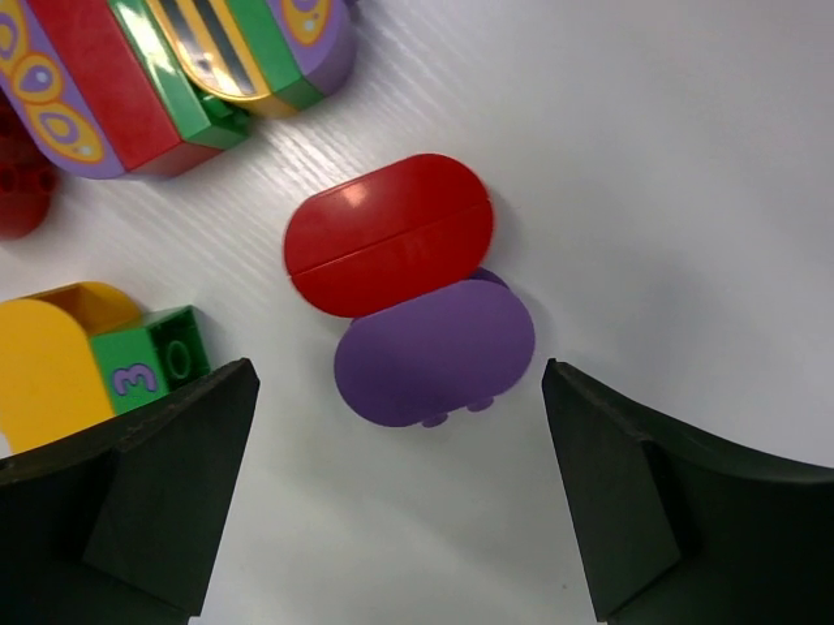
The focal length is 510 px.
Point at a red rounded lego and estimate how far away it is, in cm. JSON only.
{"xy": [398, 233], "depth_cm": 14.9}
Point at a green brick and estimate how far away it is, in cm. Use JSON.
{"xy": [151, 357], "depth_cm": 15.7}
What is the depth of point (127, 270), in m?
0.182
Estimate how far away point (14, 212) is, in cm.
16.2
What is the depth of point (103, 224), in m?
0.179
